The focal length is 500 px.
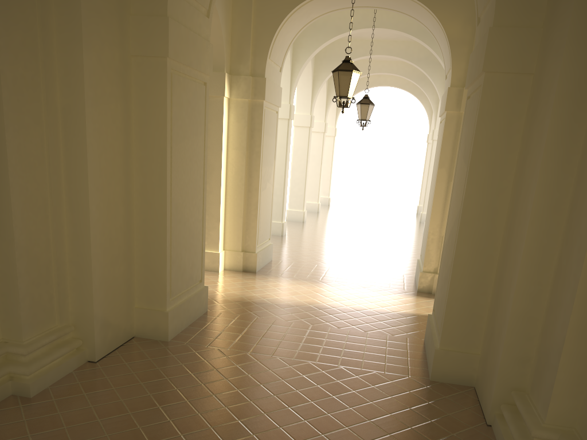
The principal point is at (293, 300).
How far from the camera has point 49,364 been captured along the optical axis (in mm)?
5532

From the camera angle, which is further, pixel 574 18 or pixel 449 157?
pixel 449 157

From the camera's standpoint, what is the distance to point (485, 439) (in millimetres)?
5025

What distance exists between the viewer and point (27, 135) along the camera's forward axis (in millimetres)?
4958

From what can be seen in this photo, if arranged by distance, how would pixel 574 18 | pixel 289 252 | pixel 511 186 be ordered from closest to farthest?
pixel 574 18 < pixel 511 186 < pixel 289 252

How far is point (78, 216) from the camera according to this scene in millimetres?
5596

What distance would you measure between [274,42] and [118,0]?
5.04 m

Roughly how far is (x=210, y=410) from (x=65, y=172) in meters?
3.03

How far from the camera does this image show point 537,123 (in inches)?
190

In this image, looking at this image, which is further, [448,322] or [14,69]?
[448,322]

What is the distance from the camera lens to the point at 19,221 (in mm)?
4998

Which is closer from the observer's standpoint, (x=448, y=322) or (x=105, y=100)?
(x=105, y=100)

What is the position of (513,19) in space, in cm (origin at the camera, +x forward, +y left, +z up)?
(514, -225, 287)

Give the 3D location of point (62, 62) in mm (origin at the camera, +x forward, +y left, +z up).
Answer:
(5170, 2376, 2451)

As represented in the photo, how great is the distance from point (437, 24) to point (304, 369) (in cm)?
732

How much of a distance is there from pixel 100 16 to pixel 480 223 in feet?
15.4

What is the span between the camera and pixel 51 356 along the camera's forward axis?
5.49 m

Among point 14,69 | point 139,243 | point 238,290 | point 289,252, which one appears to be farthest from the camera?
point 289,252

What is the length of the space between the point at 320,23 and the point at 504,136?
1093 cm

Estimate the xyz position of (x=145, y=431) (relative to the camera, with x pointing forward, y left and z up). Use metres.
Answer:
(4.71, 1.39, -1.23)

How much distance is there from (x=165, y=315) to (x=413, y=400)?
3405 mm

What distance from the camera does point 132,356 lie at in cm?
633

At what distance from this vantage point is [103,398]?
5246 mm
